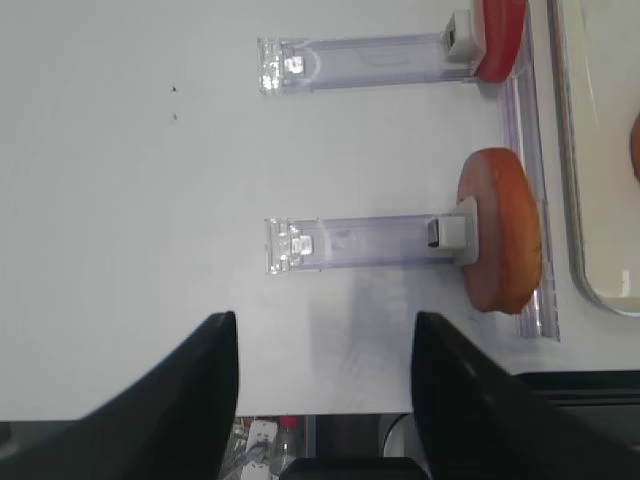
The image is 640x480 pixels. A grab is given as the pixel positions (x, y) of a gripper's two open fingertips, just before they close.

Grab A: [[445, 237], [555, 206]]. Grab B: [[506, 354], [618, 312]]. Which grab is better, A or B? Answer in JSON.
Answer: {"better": "A", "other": "misses"}

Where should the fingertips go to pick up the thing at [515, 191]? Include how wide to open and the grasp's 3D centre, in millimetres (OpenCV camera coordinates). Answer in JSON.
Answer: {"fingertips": [[449, 150], [553, 288]], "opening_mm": 90, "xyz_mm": [94, 0, 259]}

